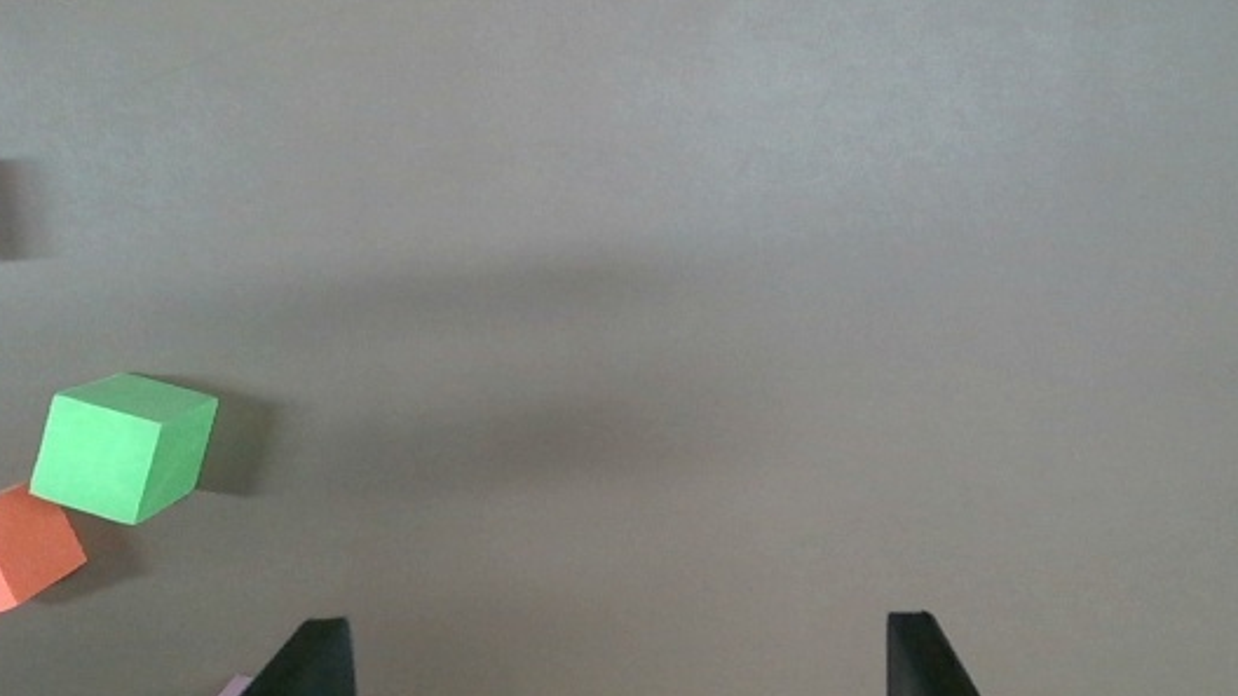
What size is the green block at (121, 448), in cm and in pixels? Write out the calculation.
Actual span: about 8.1 cm
Endpoints: (102, 517), (142, 377)
Apparent span = sqrt((142 - 102)^2 + (517 - 377)^2) = 146 px
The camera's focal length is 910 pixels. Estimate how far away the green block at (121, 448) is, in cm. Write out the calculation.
Distance = focal length * actual span / apparent span = 910 * 8.1 / 146 = 50.5 cm
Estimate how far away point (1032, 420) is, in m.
0.531
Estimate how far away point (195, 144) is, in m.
0.517
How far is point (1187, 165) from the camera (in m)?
0.506
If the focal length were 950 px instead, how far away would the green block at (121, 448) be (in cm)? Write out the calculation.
Distance = focal length * actual span / apparent span = 950 * 8.1 / 146 = 52.7 cm
